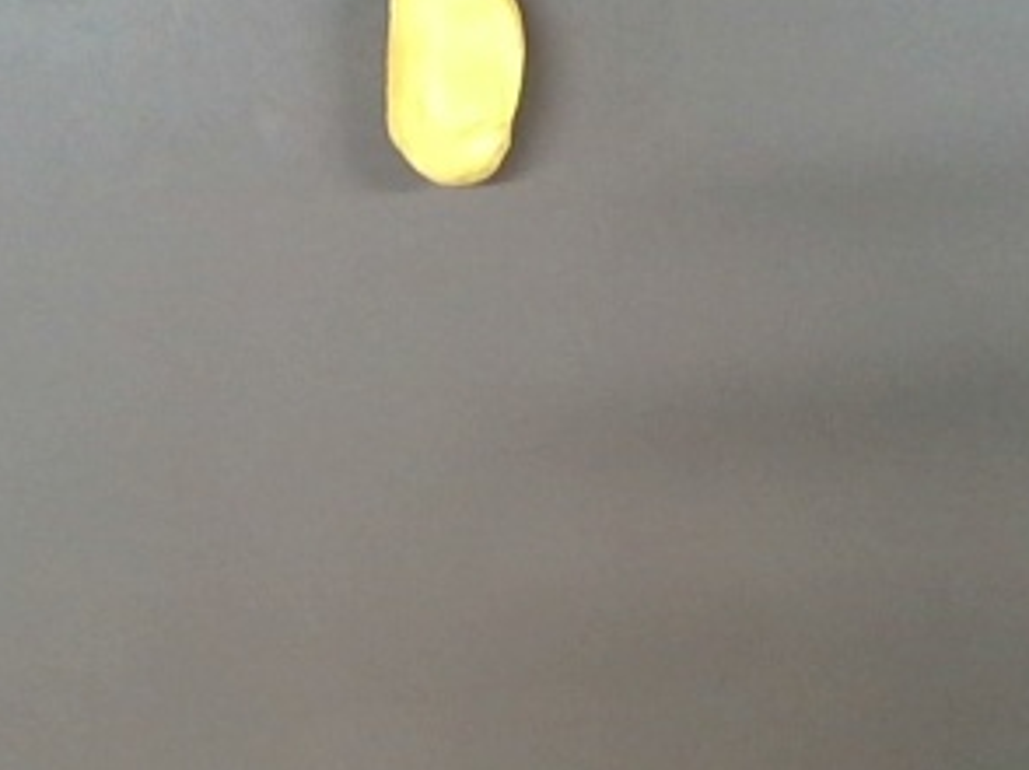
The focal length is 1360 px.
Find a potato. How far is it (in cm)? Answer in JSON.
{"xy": [456, 68], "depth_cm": 51.4}
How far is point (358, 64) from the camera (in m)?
0.574
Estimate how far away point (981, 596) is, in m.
0.615
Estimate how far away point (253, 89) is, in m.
0.577
